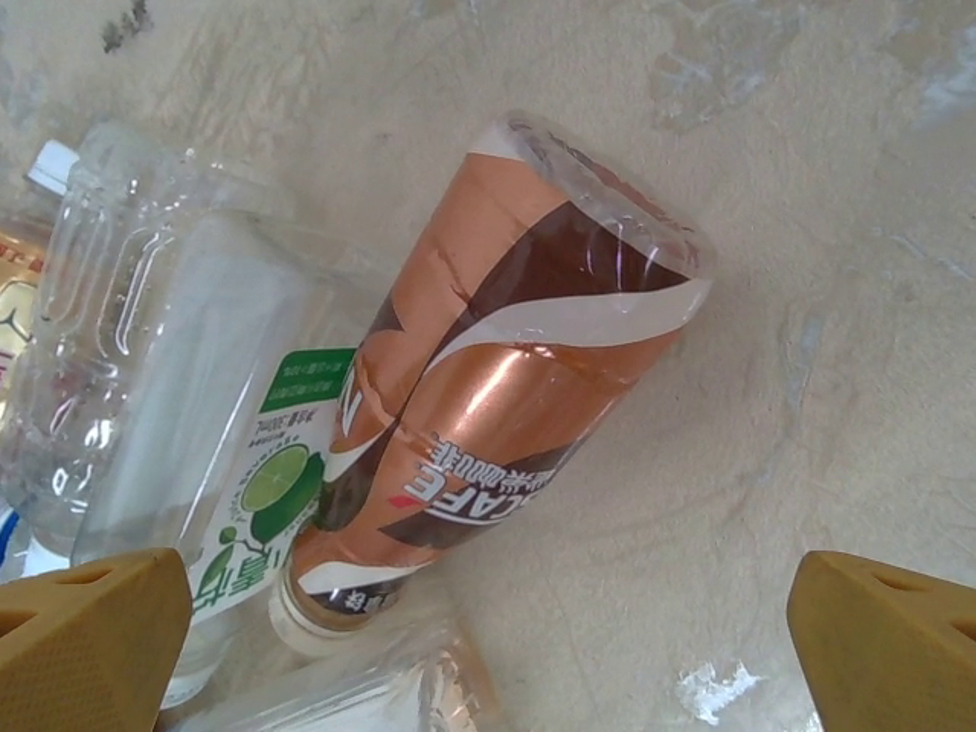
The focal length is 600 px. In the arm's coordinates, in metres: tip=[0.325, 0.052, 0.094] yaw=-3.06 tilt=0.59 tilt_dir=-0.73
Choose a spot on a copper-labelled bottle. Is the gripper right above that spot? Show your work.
Copper-labelled bottle: pixel (504, 397)
Spot straight below the gripper: (615, 469)
Gap right in the image ≈ -0.008 m
Gap up in the image ≈ 0.026 m
Image right, in the arm's axes = (cos(yaw), sin(yaw)) = (cos(-3.06), sin(-3.06)) = (-0.997, -0.082)
Image up, in the arm's axes = (-sin(yaw), cos(yaw)) = (0.082, -0.997)
Move = gap right · image right + gap up · image up = -0.008 · (-0.997, -0.082) + 0.026 · (0.082, -0.997) = (0.010, -0.025) m
Target = tip + move = (0.325, 0.052) + (0.010, -0.025) = (0.335, 0.027) m
Distance to move = √(0.010² + (-0.025)²) = 0.027 m
Lined up (within 0.02 m)? 0.027 ≥ 0.02, so no
